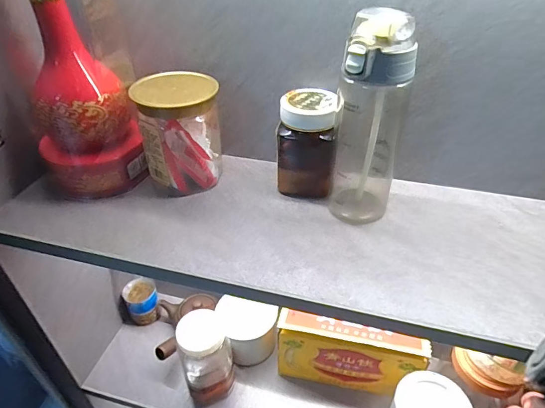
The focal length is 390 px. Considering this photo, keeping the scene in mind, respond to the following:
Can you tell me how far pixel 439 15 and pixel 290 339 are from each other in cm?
48.4

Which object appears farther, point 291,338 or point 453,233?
point 291,338

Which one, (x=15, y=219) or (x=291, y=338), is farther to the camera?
(x=291, y=338)

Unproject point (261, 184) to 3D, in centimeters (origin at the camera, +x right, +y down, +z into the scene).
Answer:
(-1.5, -2.6, 50.5)

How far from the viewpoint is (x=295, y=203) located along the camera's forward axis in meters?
0.472

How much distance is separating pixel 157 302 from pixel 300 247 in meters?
0.446

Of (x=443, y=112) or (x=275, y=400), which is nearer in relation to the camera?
(x=443, y=112)

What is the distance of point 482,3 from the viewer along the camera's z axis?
37.0 cm

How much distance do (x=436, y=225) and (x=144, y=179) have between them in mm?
364

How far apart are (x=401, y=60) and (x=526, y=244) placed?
0.781 feet

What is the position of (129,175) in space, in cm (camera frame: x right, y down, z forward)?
(-18.0, -3.6, 48.7)

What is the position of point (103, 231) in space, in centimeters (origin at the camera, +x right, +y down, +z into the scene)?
(-18.9, 3.1, 43.4)

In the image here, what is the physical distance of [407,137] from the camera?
47.1 centimetres

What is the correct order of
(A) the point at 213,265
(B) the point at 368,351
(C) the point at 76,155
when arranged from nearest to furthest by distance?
1. (A) the point at 213,265
2. (C) the point at 76,155
3. (B) the point at 368,351

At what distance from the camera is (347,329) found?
59.6 centimetres

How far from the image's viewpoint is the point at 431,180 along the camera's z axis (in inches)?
19.49

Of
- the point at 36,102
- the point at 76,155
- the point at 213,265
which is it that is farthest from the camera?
the point at 76,155

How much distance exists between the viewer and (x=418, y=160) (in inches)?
19.09

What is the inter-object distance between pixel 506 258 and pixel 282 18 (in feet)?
1.144

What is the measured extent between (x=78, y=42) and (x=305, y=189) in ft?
1.000

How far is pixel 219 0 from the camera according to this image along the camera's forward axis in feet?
1.431

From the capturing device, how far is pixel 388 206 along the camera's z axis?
1.520 feet

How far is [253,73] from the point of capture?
479mm
